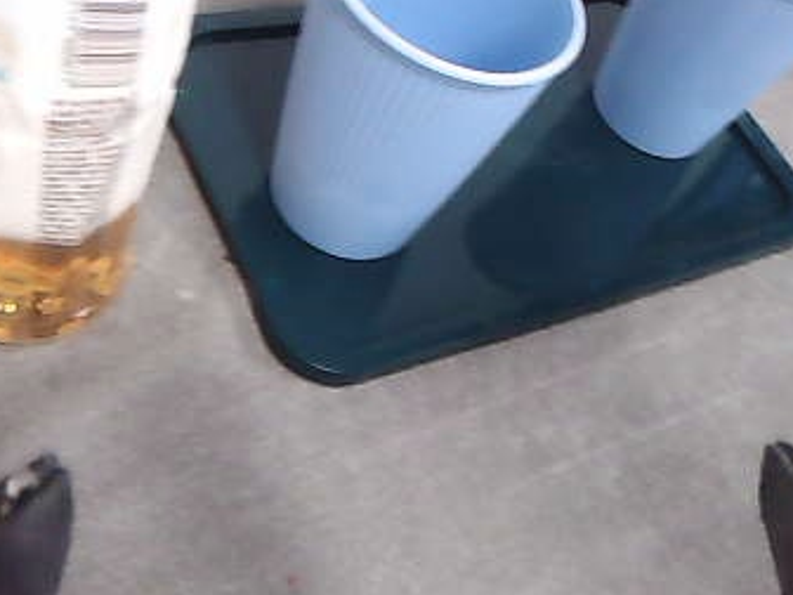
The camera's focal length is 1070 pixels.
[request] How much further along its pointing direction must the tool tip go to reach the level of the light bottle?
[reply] About 11.7 cm along the axis.
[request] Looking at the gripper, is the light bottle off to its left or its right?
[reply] Confirmed: left.
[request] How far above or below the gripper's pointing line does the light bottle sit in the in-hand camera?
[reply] Estimate: 3.5 cm up.
